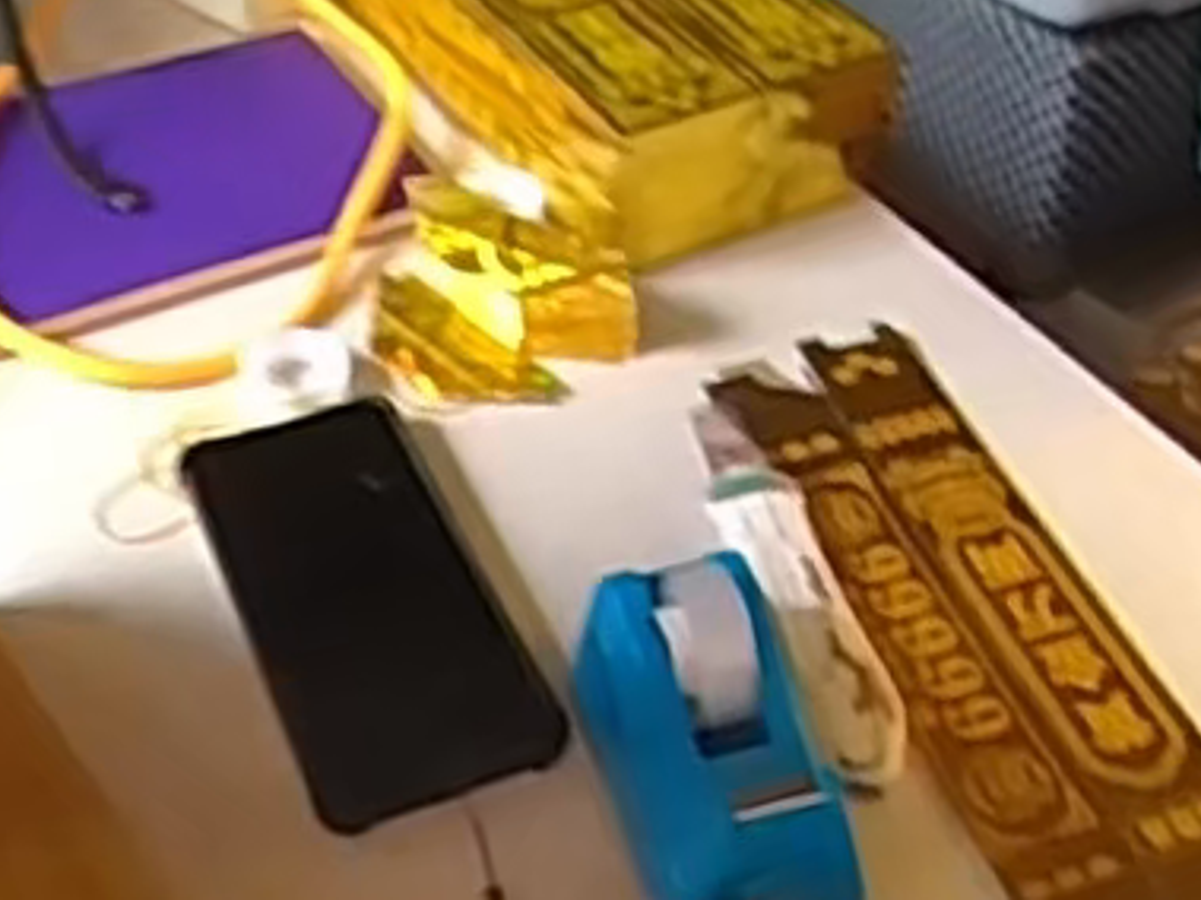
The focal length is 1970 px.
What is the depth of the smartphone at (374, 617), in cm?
61.2
